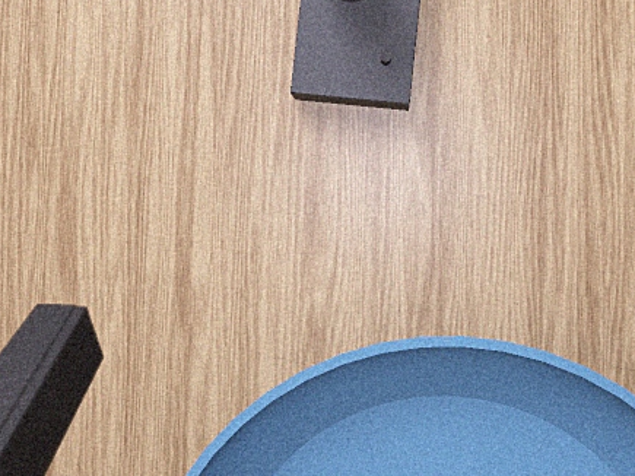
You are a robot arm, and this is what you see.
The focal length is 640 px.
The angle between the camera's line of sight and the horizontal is 83°.
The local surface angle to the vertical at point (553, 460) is 90°.
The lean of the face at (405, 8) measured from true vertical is 90°.
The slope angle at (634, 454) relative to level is 34°.
